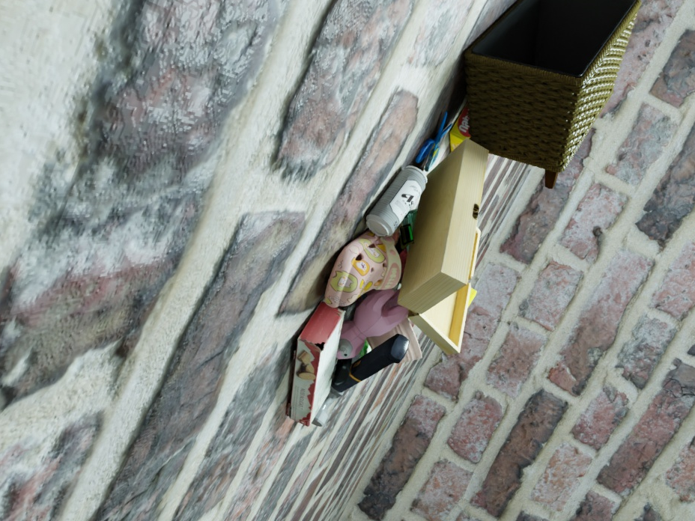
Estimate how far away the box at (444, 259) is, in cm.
107.2
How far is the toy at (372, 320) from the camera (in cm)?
111.4
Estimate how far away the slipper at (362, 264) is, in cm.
97.3
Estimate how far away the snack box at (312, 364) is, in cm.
104.4
